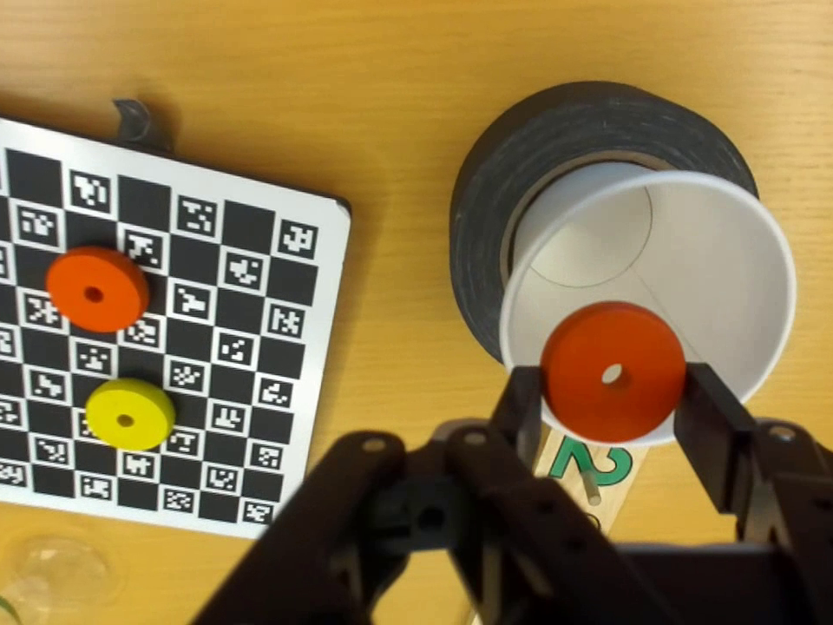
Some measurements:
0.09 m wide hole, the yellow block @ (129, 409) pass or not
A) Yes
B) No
A
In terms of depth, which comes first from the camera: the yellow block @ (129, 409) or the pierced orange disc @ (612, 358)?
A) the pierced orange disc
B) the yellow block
A
